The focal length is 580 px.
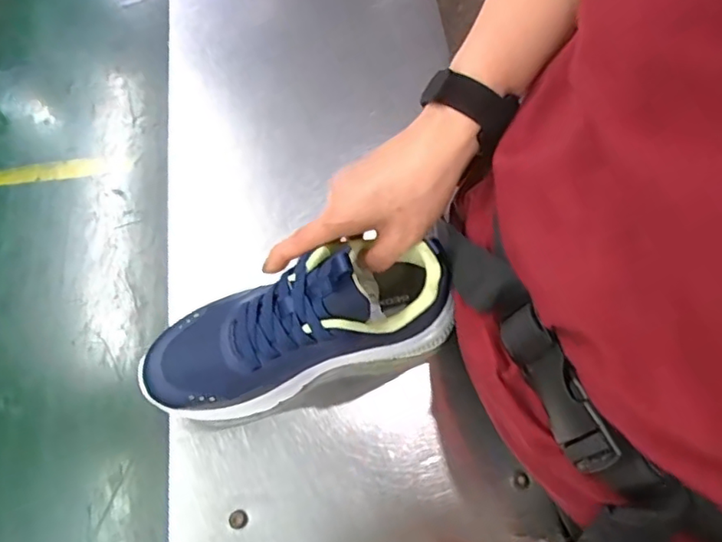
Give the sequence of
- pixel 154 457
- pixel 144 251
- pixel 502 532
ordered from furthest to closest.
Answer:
1. pixel 144 251
2. pixel 154 457
3. pixel 502 532

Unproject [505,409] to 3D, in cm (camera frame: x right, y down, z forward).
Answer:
(7.9, 7.6, 31.9)

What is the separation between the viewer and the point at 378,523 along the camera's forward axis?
0.41m

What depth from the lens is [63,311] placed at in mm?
499

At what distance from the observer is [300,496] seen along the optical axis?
414 mm

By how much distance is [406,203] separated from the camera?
35.2 cm

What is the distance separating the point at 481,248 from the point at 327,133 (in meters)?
0.24

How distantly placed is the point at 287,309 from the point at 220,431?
11.9 cm

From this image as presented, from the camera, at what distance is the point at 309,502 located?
413mm

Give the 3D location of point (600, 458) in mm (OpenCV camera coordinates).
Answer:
(110, 86, 267)

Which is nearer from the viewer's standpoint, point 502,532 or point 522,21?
point 522,21

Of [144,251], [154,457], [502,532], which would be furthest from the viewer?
[144,251]

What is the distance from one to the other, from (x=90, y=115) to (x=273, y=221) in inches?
8.93

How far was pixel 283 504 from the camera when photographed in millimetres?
413

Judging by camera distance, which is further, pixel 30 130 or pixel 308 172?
pixel 30 130

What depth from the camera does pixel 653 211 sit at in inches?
7.93

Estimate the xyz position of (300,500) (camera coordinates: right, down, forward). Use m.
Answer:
(-0.041, 0.157, 0.413)

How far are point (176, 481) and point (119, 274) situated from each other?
183mm

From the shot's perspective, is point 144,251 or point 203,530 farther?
point 144,251

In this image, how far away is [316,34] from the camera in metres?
0.57

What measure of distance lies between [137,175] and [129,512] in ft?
0.93

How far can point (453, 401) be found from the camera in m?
0.43

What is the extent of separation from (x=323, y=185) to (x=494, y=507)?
288 millimetres
